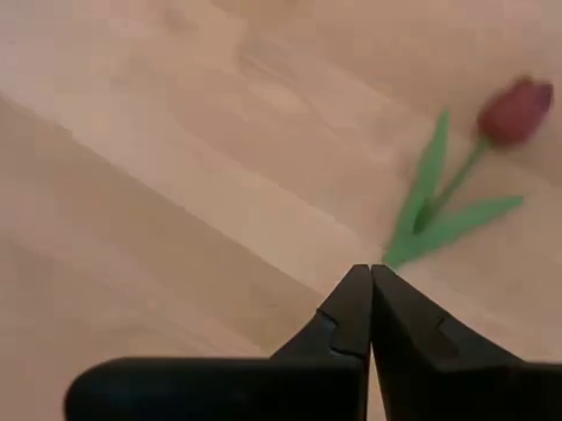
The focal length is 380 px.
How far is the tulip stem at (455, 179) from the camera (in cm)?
27.4
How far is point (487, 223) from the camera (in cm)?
25.7
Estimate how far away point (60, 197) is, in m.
0.272
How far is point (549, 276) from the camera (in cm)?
24.8
